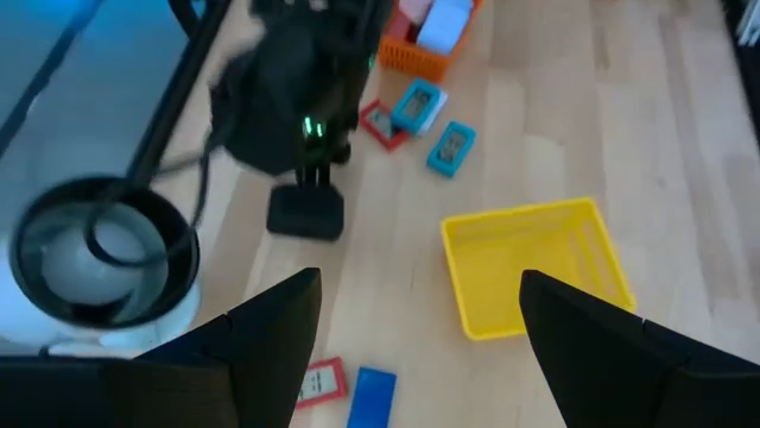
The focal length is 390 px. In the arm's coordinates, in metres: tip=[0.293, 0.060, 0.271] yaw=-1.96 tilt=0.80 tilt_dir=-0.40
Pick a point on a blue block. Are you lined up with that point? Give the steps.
Blue block: pixel (375, 382)
Going straight down, the gripper lands at: (394, 368)
Error right in the image: about -0.018 m
Error up in the image: about -0.014 m
Image right, in the arm's axes = (cos(yaw), sin(yaw)) = (cos(-1.96), sin(-1.96)) = (-0.379, -0.925)
Image up, in the arm's axes = (-sin(yaw), cos(yaw)) = (0.925, -0.379)
Move = error right * image right + error up * image up = -0.018 * (-0.379, -0.925) + (-0.014) * (0.925, -0.379) = (-0.006, 0.022) m
New position = tip + move = (0.293, 0.060) + (-0.006, 0.022) = (0.287, 0.082) m
Distance to move = sqrt((-0.006)^2 + 0.022^2) = 0.023 m
Lined up (within 0.02 m)? 0.023 >= 0.02, so no
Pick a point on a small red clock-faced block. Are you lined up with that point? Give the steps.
Small red clock-faced block: pixel (392, 136)
Going straight down, the gripper lands at: (394, 368)
Error right in the image: about 0.001 m
Error up in the image: about 0.256 m
Image right, in the arm's axes = (cos(yaw), sin(yaw)) = (cos(-1.96), sin(-1.96)) = (-0.379, -0.925)
Image up, in the arm's axes = (-sin(yaw), cos(yaw)) = (0.925, -0.379)
Move = error right * image right + error up * image up = 0.001 * (-0.379, -0.925) + 0.256 * (0.925, -0.379) = (0.236, -0.098) m
New position = tip + move = (0.293, 0.060) + (0.236, -0.098) = (0.529, -0.038) m
Distance to move = sqrt(0.236^2 + (-0.098)^2) = 0.256 m
Lined up (within 0.02 m)? 0.256 >= 0.02, so no
